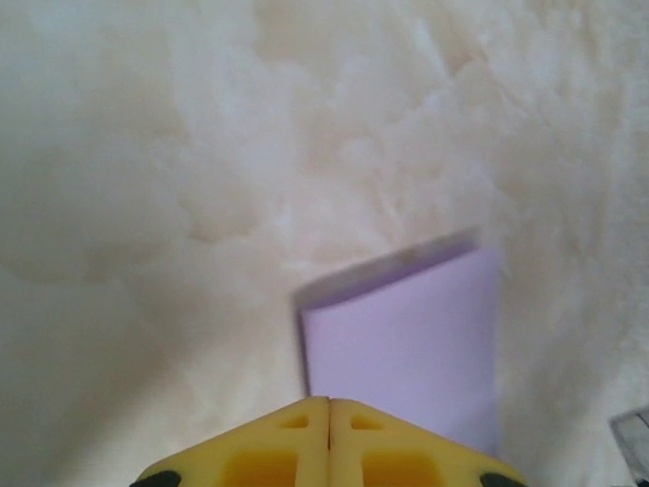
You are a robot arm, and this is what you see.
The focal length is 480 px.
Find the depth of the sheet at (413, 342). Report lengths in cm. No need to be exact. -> 16cm
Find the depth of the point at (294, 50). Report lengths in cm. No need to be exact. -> 13cm
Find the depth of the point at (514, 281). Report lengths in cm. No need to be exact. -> 22cm
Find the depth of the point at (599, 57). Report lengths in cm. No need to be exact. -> 30cm
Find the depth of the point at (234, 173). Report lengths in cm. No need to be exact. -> 12cm
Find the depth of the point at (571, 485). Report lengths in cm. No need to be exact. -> 26cm
